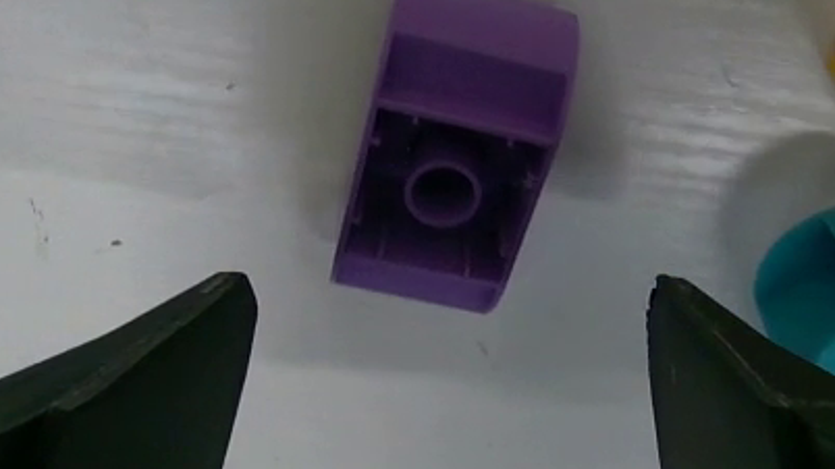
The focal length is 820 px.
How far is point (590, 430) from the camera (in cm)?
20.0
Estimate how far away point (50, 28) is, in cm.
14.6
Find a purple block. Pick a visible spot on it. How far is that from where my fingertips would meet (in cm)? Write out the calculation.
Where the fingertips would meet: pixel (432, 296), depth ≈ 14.9 cm
Purple block: pixel (462, 133), depth ≈ 13.9 cm
Ahead = object depth - fingertip depth = 13.9 - 14.9 = -1.0 cm
Right of the fingertips ≈ 0.6 cm
Down from the fingertips ≈ -2.9 cm
Distance = √(ahead² + right² + down²) = √((-1.0)² + 0.6² + (-2.9)²) = 3.1 cm
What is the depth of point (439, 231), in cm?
14.7
